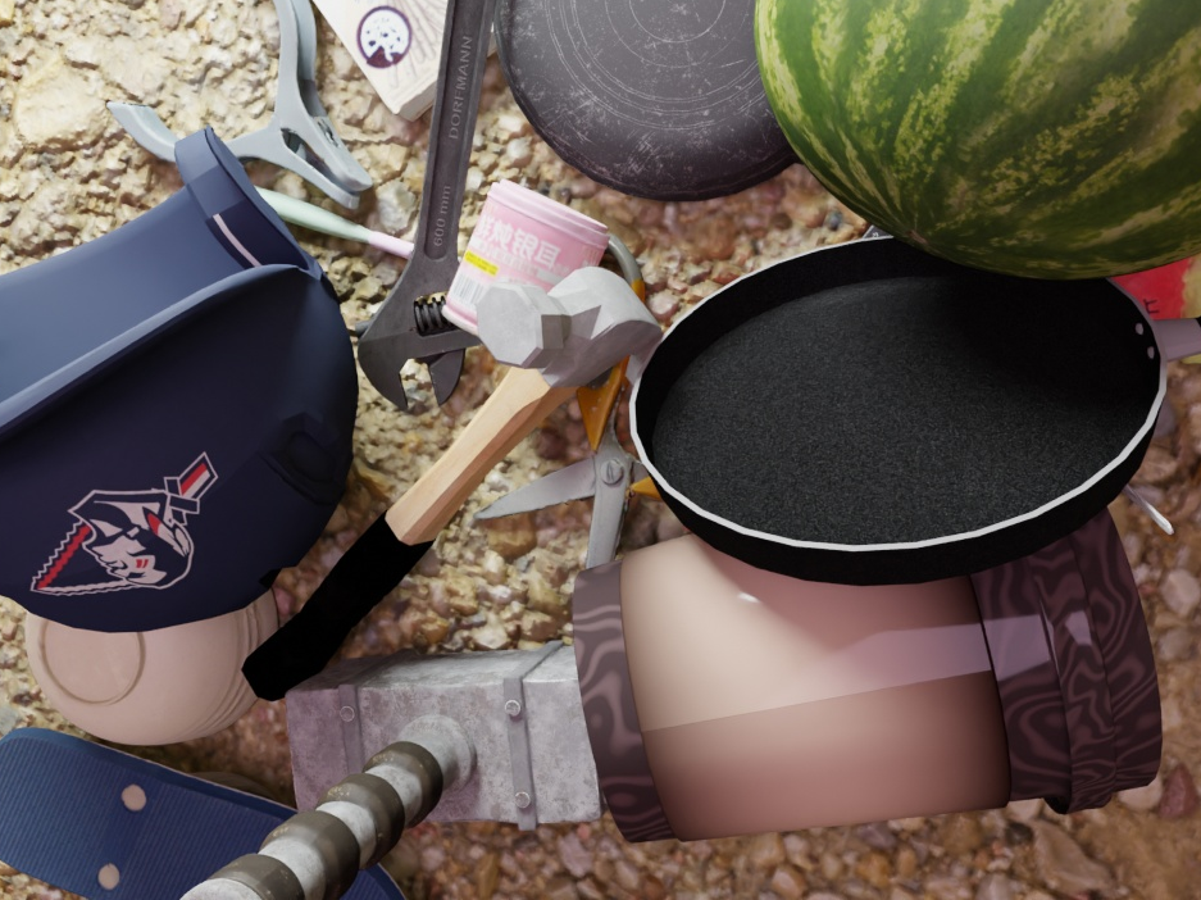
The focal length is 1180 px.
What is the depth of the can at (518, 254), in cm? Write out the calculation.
Edges: (537, 192), (475, 334)
Actual size across the view ≈ 8.1 cm
Size in the image = √((537 - 475)² + (334 - 192)²) = 155 px
Depth = focal length × actual size / size in the image = 1180 × 8.1 / 155 = 61.7 cm
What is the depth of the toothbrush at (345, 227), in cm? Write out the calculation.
Edges: (261, 196), (413, 250)
Actual size across the view ≈ 9.3 cm
Size in the image = √((413 - 261)² + (250 - 196)²) = 161 px
Depth = focal length × actual size / size in the image = 1180 × 9.3 / 161 = 68.2 cm
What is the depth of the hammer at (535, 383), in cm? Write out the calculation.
Edges: (243, 675), (640, 303)
Actual size across the view ≈ 28.6 cm
Size in the image = √((640 - 243)² + (675 - 303)²) = 544 px
Depth = focal length × actual size / size in the image = 1180 × 28.6 / 544 = 62.0 cm
